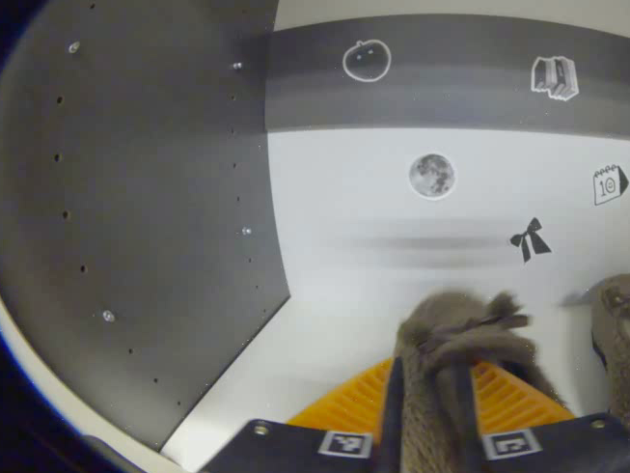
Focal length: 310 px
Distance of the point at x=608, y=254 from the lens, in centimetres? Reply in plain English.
The distance between the lens and the point at x=608, y=254 is 19.9 centimetres.
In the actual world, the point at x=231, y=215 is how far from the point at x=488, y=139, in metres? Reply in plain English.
Measured point to point, the point at x=231, y=215 and the point at x=488, y=139 are 0.232 metres apart.
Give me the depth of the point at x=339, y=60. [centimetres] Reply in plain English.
The point at x=339, y=60 appears at a camera distance of 23.7 centimetres.
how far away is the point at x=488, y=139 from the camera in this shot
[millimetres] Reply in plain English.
In camera coordinates, the point at x=488, y=139 has a depth of 212 millimetres.
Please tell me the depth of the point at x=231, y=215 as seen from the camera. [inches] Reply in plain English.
The point at x=231, y=215 is at a depth of 10.4 inches.
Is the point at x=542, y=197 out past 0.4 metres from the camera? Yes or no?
No.
